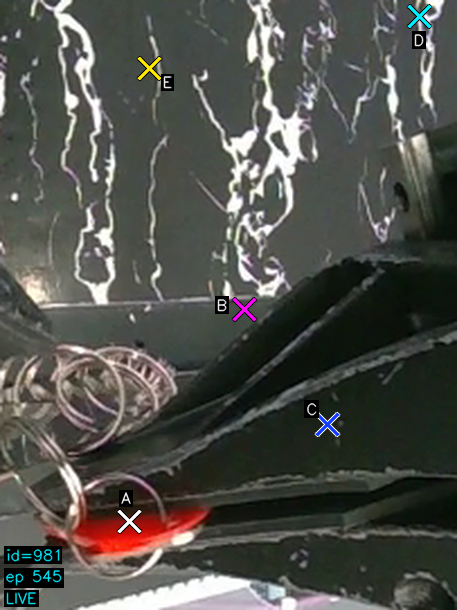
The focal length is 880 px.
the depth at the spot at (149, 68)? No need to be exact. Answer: The distance between the lens and the spot at (149, 68) is 0.49 m.
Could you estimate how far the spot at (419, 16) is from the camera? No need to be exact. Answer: The camera sees the spot at (419, 16) at a depth of 0.63 m.
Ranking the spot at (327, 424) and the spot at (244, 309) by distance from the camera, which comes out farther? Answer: From the camera's viewpoint, the farther of the spot at (327, 424) and the spot at (244, 309) is the spot at (244, 309).
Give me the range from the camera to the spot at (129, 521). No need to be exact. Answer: In this image, the depth of the spot at (129, 521) is roughly 0.14 m.
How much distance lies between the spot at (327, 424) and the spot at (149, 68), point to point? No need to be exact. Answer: The distance of the spot at (327, 424) from the spot at (149, 68) is about 0.40 m.
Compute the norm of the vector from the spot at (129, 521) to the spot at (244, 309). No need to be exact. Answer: Between the spot at (129, 521) and the spot at (244, 309), the distance is 0.39 m.
